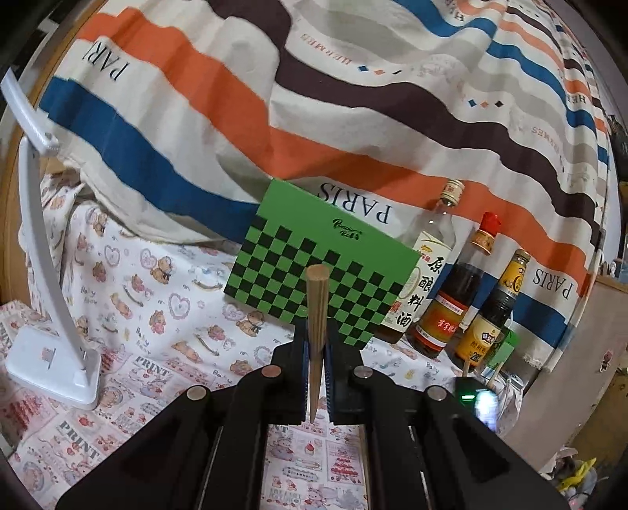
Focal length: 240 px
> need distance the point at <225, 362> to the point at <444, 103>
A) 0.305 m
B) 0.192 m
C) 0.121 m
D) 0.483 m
D)
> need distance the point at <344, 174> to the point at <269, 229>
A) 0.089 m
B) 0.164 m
B)
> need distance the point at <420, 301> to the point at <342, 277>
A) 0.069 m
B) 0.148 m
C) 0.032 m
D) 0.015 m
B)
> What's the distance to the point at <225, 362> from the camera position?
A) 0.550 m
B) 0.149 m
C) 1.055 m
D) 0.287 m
D)
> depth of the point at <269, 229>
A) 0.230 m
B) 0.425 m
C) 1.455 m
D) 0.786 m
A)
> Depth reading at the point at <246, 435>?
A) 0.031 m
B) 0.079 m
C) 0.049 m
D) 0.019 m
C)
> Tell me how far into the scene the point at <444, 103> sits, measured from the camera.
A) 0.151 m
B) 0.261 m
B)
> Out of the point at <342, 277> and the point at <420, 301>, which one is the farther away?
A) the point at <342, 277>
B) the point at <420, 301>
B)
